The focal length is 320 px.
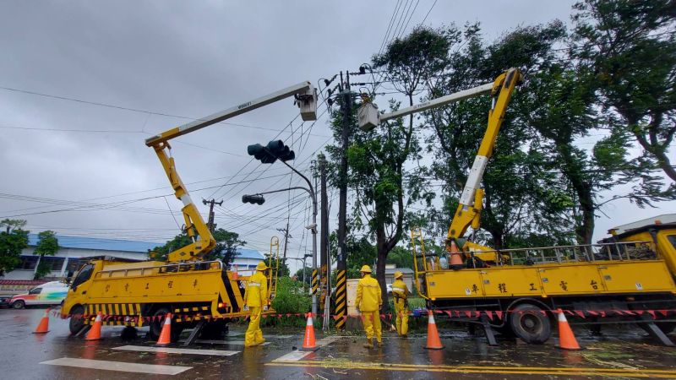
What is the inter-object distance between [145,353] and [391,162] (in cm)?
980

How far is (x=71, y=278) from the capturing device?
11633mm

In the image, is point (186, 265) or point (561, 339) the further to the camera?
point (186, 265)

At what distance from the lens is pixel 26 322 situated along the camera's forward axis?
14016 mm

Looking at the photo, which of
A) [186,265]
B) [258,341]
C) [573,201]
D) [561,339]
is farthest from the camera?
[573,201]

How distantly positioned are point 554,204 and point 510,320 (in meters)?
5.29

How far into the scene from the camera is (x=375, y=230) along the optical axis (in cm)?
1298

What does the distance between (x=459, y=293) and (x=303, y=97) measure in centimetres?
650

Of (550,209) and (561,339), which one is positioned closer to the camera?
(561,339)

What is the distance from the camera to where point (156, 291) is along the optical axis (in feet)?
30.5

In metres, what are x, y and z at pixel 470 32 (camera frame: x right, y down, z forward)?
(5.70, -6.79, 13.71)

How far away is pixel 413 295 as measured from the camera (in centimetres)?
3397

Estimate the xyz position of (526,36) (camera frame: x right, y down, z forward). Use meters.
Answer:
(7.69, -6.25, 12.96)

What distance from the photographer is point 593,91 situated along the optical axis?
11.5 m

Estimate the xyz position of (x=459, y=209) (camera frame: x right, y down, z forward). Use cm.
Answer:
(340, 56, 891)

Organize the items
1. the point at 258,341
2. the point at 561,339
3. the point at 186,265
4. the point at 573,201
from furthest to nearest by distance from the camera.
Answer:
1. the point at 573,201
2. the point at 186,265
3. the point at 258,341
4. the point at 561,339

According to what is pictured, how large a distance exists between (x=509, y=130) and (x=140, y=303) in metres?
14.4

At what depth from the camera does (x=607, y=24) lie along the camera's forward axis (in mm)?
12094

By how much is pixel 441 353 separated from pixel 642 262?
5.00 metres

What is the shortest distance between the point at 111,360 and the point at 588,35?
18281 mm

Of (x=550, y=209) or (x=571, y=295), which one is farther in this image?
(x=550, y=209)

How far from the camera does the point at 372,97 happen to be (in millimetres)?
13430

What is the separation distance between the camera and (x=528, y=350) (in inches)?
258
